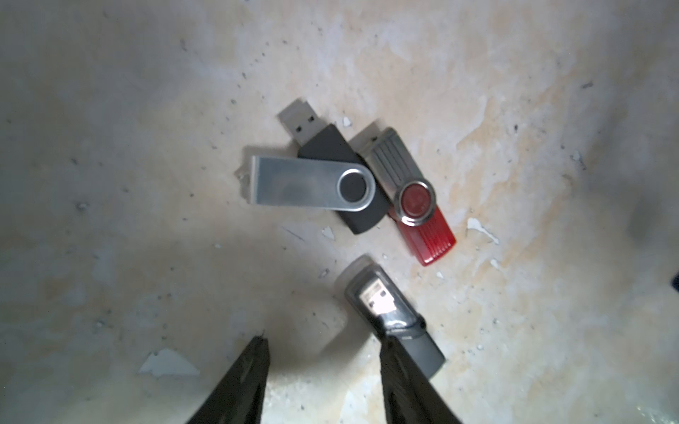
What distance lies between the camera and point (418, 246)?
97mm

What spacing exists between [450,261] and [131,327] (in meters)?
0.129

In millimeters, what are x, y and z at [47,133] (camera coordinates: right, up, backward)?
(-93, 25, -78)

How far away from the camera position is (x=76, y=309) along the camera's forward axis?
0.082 metres

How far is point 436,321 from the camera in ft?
0.356

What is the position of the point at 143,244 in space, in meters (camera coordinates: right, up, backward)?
(-0.067, -0.011, -0.085)

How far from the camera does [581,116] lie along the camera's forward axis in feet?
0.385

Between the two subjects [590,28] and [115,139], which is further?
[590,28]

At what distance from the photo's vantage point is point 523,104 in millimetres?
111

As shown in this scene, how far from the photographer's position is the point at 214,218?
89 mm

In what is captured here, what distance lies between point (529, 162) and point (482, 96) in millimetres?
38

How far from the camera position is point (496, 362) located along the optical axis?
11.6 cm

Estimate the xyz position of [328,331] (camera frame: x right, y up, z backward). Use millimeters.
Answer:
(-1, -46, -99)

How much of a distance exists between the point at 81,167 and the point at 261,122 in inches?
2.42

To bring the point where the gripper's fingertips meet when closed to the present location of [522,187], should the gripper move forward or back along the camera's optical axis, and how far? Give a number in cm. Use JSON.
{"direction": "forward", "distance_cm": 1.8}

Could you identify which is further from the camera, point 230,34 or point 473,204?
point 473,204

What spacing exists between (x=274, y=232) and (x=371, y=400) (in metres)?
0.081

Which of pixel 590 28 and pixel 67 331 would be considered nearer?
pixel 67 331

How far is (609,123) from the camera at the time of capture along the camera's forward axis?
121 millimetres

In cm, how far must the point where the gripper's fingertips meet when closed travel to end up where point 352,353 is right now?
1.3

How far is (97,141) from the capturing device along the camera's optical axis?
81mm

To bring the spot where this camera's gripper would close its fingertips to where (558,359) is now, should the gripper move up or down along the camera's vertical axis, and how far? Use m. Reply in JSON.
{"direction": "down", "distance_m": 0.021}

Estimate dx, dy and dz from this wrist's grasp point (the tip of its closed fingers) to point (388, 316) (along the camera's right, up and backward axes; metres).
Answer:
(0.024, 0.010, -0.004)

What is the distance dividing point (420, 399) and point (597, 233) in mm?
135
